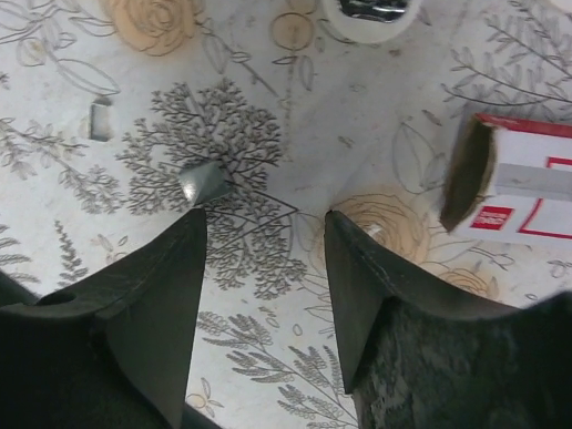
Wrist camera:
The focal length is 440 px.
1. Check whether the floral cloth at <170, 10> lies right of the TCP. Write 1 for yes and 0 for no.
0
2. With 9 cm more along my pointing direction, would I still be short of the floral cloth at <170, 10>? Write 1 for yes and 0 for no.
0
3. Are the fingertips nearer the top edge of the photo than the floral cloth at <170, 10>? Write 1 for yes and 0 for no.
0
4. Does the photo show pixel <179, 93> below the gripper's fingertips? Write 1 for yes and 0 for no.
0
